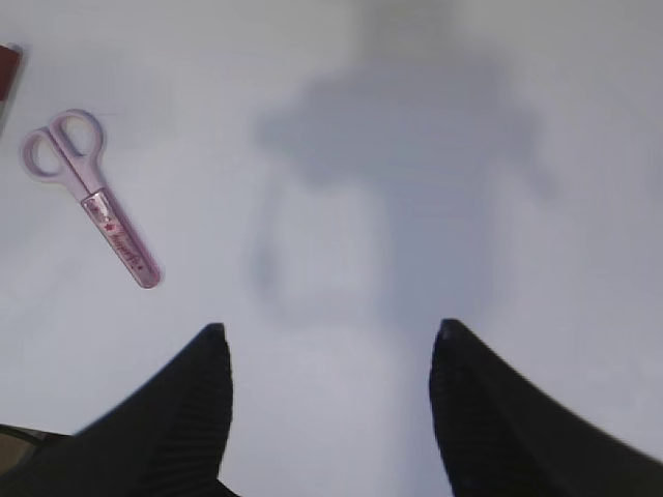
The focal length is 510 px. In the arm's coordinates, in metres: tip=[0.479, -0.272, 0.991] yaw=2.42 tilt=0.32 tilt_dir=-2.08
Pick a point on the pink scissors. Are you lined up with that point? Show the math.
Pink scissors: at (79, 175)
Where the gripper would land: (345, 234)
Offset right in the picture ≈ -0.167 m
Offset up in the picture ≈ 0.037 m
Picture right, in the arm's axes = (cos(yaw), sin(yaw)) = (cos(2.42), sin(2.42)) = (-0.751, 0.661)
Picture up, in the arm's axes = (-sin(yaw), cos(yaw)) = (-0.661, -0.751)
Move = offset right × picture right + offset up × picture up = -0.167 × (-0.751, 0.661) + 0.037 × (-0.661, -0.751) = (0.101, -0.138) m
Target = tip + move = (0.479, -0.272) + (0.101, -0.138) = (0.580, -0.410) m
Length of the move = √(0.101² + (-0.138)²) = 0.171 m
Lined up (within 0.02 m)? 0.171 ≥ 0.02, so no
